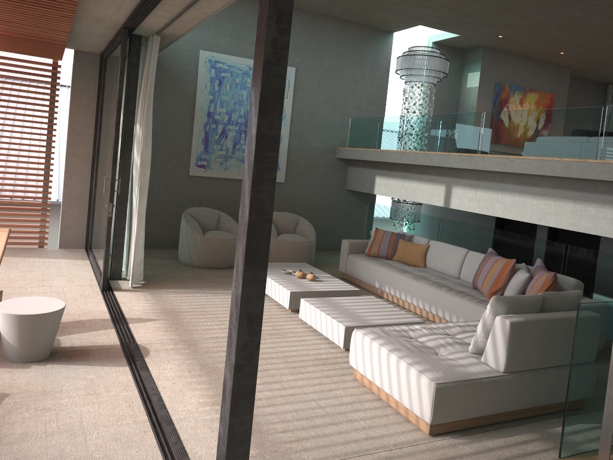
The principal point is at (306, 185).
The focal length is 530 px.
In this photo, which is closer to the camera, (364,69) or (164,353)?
(164,353)

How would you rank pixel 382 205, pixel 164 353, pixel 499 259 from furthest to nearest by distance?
pixel 382 205, pixel 499 259, pixel 164 353

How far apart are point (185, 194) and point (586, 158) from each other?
19.3 feet

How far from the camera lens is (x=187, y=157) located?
870cm

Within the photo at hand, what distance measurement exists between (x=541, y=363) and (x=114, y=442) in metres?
2.85

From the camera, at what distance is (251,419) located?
8.22 feet

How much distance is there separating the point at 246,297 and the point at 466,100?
9525 millimetres

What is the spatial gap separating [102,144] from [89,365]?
3.82 m

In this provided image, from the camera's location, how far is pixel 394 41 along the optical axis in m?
10.5

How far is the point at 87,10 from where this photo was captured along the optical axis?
209 inches

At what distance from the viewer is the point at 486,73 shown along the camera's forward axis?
10749 mm

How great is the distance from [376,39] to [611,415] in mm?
8141

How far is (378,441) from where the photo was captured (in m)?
3.26

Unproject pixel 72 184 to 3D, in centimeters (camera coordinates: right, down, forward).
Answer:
(-352, -2, 796)

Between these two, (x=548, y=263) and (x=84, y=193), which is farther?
(x=84, y=193)

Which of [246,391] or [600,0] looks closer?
[246,391]

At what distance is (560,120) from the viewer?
5.91 m

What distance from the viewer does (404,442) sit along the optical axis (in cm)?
328

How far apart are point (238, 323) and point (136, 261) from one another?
4.13 metres

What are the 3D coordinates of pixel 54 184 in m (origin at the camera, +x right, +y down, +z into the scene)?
(-5.22, -0.03, 10.98)

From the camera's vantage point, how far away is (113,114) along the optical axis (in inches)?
244

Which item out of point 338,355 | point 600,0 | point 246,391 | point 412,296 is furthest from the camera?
point 600,0

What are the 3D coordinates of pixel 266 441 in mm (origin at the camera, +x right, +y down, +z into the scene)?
(-236, 1515, 3131)
